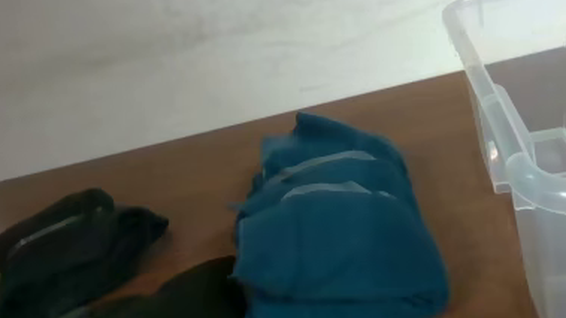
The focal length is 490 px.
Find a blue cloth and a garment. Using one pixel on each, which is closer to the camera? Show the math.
Blue cloth: at (338, 269), depth ≈ 27.6 cm
Garment: at (66, 254), depth ≈ 39.1 cm
Compare the depths: 27.6 < 39.1
Closer to the camera: blue cloth
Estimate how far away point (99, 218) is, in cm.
42.7
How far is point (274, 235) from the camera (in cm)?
27.6
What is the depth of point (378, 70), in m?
0.618
